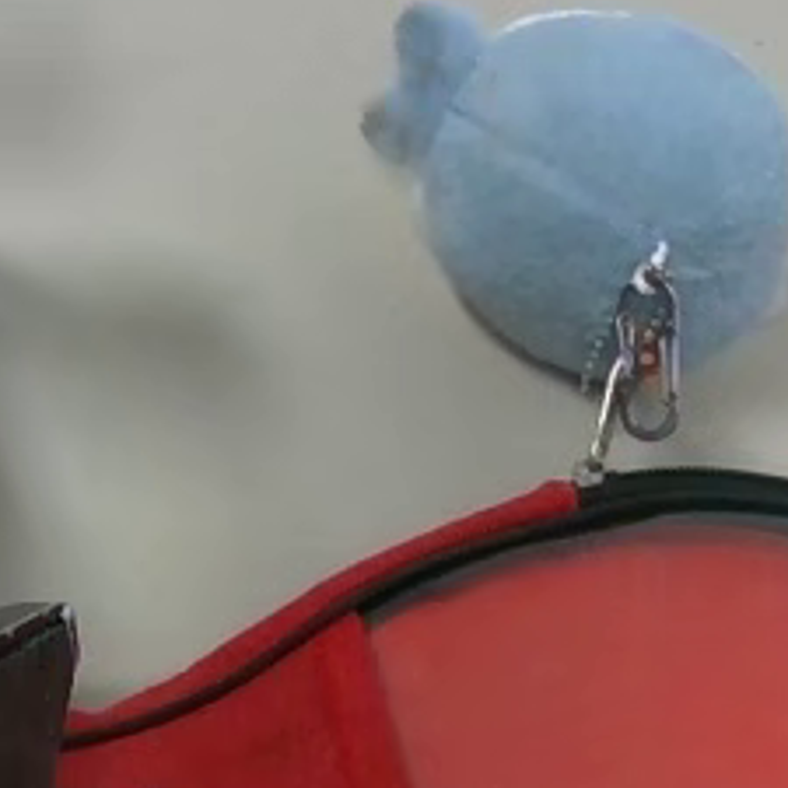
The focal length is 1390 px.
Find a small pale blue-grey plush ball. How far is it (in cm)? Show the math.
Location: (614, 190)
Opposite edges: (573, 379), (587, 12)
Size in pixels = √((587 - 573)² + (379 - 12)²) = 367 px
Real size ≈ 6.8 cm
Depth = focal length · real size / size in pixels = 1390 · 6.8 / 367 = 25.8 cm
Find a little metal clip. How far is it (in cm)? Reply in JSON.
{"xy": [632, 383], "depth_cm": 25.9}
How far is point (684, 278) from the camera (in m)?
0.246
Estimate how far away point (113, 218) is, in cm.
29.1
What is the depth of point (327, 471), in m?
0.267
